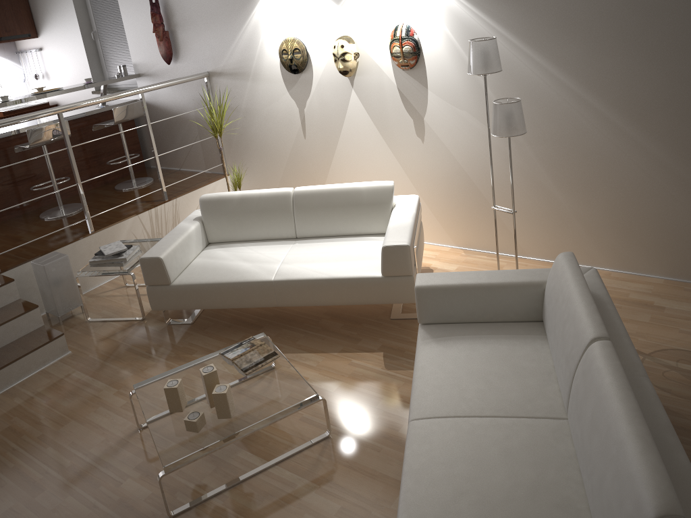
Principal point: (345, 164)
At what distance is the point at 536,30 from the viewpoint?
3808 mm

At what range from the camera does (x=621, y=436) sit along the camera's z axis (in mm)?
1672

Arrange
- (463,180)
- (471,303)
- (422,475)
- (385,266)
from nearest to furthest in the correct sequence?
(422,475)
(471,303)
(385,266)
(463,180)

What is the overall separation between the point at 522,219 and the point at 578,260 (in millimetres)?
462

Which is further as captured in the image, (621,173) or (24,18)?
(24,18)

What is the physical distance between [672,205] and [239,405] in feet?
9.22

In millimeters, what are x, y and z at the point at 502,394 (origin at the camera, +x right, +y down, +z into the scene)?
(629, 925, 2370)

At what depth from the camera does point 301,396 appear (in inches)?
109

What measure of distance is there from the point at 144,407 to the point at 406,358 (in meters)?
1.42

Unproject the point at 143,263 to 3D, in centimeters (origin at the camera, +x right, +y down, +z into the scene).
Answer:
(-131, 64, 383)

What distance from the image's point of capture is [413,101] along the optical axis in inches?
177

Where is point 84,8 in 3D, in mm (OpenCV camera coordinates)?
(-3001, -1792, 6781)

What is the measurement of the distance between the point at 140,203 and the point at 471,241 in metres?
2.99

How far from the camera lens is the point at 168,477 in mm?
2730

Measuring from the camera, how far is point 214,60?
18.4ft

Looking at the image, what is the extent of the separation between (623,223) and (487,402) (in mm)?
2041

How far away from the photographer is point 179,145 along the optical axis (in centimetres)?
633

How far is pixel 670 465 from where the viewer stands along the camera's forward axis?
1.72 m

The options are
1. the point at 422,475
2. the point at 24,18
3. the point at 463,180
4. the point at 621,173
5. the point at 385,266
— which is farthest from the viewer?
the point at 24,18

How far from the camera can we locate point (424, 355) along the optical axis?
8.93 ft

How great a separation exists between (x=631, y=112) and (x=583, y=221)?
82 cm

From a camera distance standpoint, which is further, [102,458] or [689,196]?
[689,196]

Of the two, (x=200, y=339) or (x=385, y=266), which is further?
(x=200, y=339)
